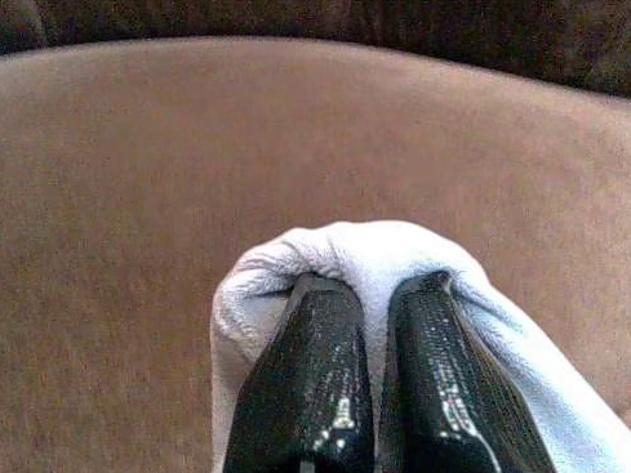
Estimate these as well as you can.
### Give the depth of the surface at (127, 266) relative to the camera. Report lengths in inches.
Approx. 7.8in.

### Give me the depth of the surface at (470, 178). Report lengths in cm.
Approx. 26.8cm.

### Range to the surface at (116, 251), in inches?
Approx. 8.0in.

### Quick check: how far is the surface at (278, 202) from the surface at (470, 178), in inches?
Approx. 4.0in.

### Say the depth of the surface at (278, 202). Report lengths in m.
Approx. 0.235m.

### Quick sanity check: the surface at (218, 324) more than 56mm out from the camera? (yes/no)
Yes.

